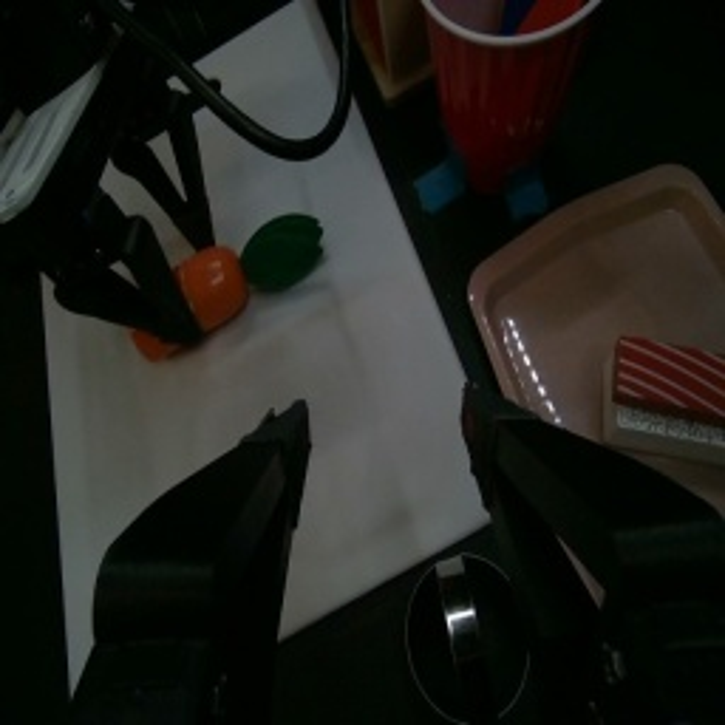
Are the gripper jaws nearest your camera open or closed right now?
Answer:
Open, with a gap between
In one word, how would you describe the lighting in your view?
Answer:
Dim
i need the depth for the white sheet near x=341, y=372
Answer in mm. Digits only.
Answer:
278
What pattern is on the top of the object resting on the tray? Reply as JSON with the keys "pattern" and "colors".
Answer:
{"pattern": "stripes", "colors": ["red", "white"]}
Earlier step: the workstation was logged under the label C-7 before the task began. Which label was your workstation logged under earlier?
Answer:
Label C-7
